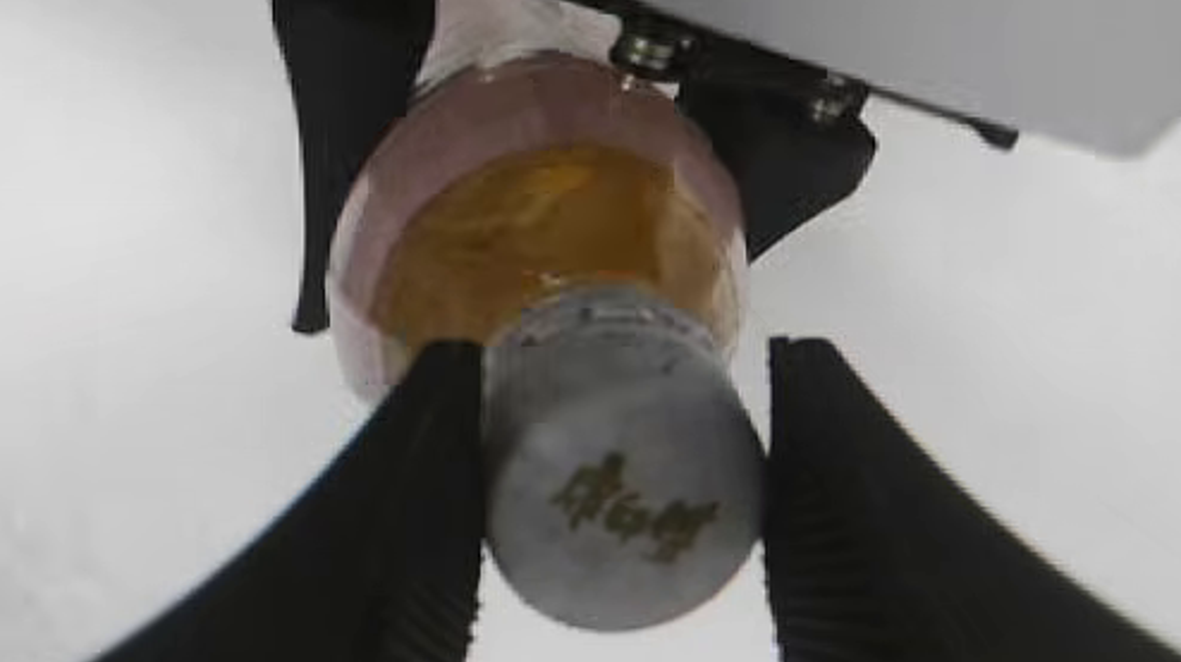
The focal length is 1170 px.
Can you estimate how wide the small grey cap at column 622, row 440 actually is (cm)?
~2.6 cm

